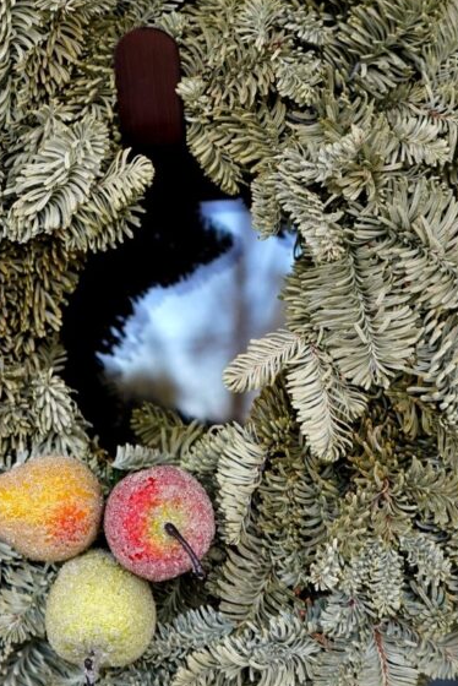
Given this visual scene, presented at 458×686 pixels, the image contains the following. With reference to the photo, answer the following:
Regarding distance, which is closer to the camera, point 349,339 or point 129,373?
point 349,339

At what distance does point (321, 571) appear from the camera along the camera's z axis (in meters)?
0.58

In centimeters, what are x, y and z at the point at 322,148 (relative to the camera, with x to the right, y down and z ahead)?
(5, -11, 58)

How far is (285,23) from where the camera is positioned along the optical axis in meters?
0.61

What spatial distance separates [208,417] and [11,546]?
216 millimetres

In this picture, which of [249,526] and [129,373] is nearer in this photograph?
[249,526]

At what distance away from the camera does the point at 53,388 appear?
2.07 feet

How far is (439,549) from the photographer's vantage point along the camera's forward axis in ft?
1.96

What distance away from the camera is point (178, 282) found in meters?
0.77

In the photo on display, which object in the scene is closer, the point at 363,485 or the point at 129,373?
the point at 363,485

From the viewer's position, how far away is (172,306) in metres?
0.77

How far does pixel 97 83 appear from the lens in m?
0.63

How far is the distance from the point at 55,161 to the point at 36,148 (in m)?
0.02

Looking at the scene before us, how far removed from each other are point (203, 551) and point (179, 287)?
0.80 ft

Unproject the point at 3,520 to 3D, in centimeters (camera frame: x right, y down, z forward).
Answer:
(-13, 10, 59)

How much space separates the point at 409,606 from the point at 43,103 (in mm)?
376

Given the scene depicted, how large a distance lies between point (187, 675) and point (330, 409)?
18 cm

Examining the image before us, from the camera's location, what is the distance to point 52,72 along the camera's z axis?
616mm

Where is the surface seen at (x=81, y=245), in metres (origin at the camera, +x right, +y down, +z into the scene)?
(-0.09, -0.06, 0.61)

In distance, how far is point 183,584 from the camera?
654mm

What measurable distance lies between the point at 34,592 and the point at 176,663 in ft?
0.33
